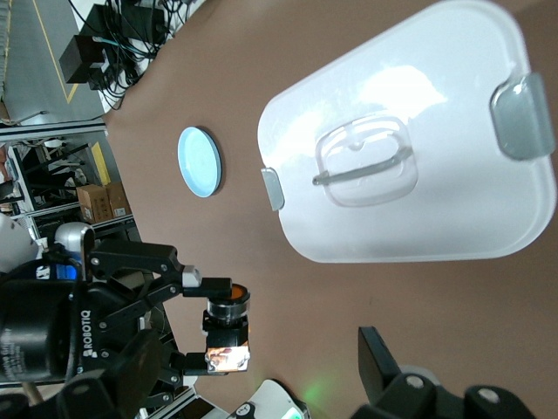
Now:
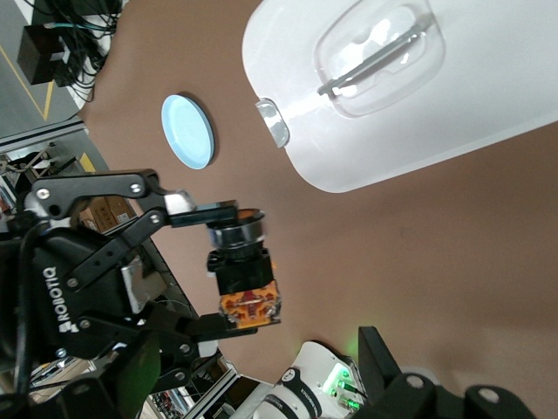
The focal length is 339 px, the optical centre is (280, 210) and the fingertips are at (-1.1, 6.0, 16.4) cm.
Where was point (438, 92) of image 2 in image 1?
[408, 208]
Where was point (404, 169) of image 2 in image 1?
[378, 260]
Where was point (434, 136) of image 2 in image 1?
[402, 241]
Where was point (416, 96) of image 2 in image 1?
[391, 205]
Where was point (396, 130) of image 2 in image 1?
[372, 226]
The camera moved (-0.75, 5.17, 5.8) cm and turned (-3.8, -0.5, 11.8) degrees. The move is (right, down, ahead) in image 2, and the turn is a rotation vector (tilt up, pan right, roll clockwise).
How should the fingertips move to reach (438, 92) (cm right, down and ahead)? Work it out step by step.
Match in image 1: (408, 208)
Lens distortion: small
With the camera's turn undone = (408, 208) rotated by (3.8, 0.5, -11.8) degrees = (407, 159)
Shift in y = 159 - 92 = 67 px
Pixels from centre = 159 - 210 = -51 px
Depth = (focal length · move down - pixels from centre · move ahead) / shift = (339 · 5.17 - (-51) · 5.8) / 67 = (1752.63 - (-295.8)) / 67 = 2048.43 / 67 = 30.6 cm
Right of the camera ≈ 14.3 cm
Down from the camera ≈ -10.8 cm
From the fingertips = (right, down, depth) - fingertips = (14.3, -10.8, 30.6) - (-1.1, 6.0, 16.4) = (15.4, -16.8, 14.2) cm
Would closing now pinch that exact spot? no
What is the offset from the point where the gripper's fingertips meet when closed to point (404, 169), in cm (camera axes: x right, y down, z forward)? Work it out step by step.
Match in image 1: (378, 260)
Lens distortion: small
With the camera's turn undone = (378, 260) rotated by (3.8, 0.5, -11.8) degrees = (386, 216)
Shift in y = 216 - 169 = 47 px
Pixels from centre = 216 - 210 = 6 px
Depth = (focal length · move down - pixels from centre · move ahead) / shift = (339 · 5.17 - 6 · 5.8) / 47 = (1752.63 - 34.8) / 47 = 1717.83 / 47 = 36.5 cm
Right of the camera = (x - centre x) · depth / focal length = (404 - 280) · 36.5 / 339 = 13.4 cm
Down from the camera = (y - centre y) · depth / focal length = (169 - 210) · 36.5 / 339 = -4.4 cm
From the fingertips = (right, down, depth) - fingertips = (13.4, -4.4, 36.5) - (-1.1, 6.0, 16.4) = (14.5, -10.4, 20.1) cm
Would closing now pinch that exact spot? no
